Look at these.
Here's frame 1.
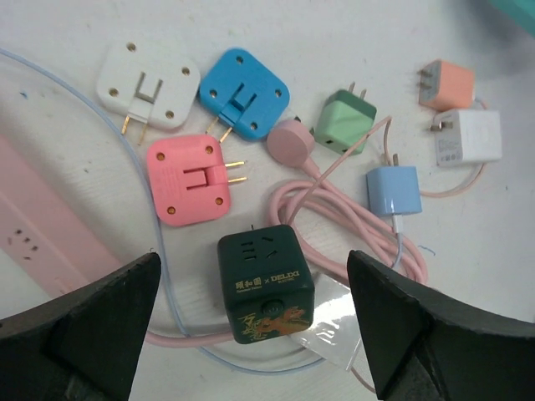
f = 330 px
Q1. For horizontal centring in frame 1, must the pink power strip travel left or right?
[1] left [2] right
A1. [2]

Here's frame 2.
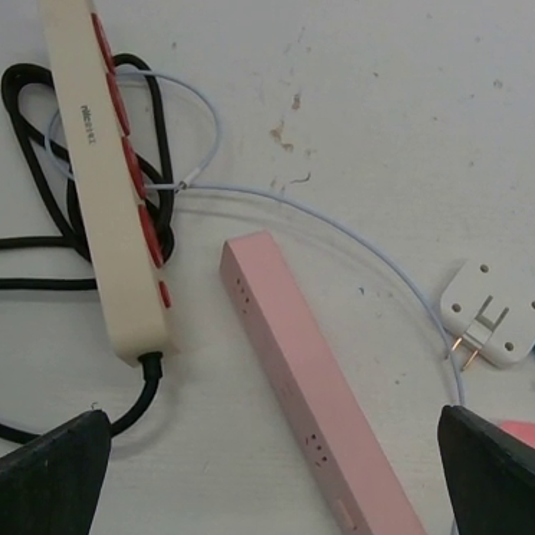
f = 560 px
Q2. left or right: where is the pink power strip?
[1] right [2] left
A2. [1]

